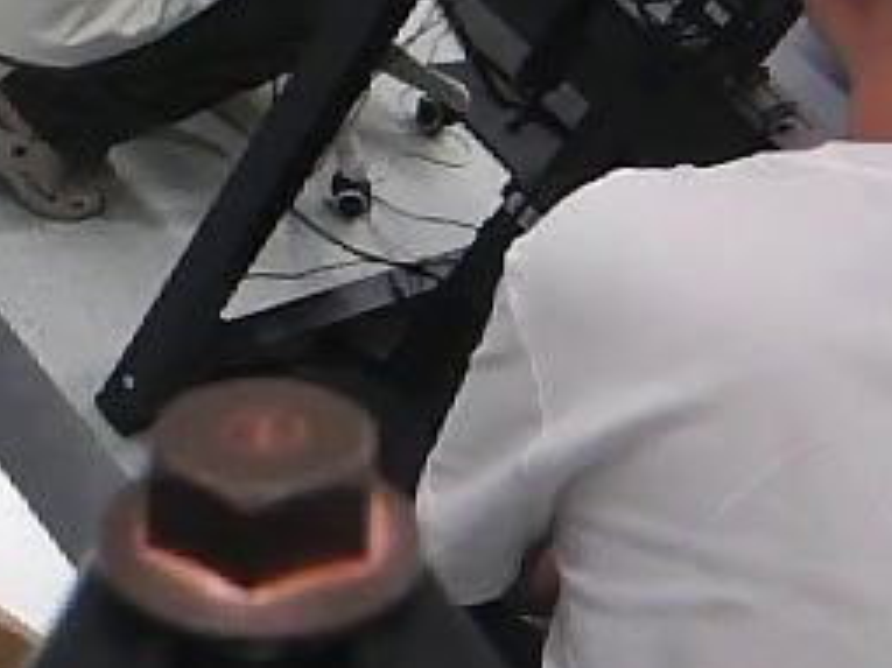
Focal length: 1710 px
Which side edge of the image is the bolt at (267, 470) not close to, right or left?
=> right
If the robot turns its camera a little to the right, does the bolt at (267, 470) move toward the middle of the view?
=> no
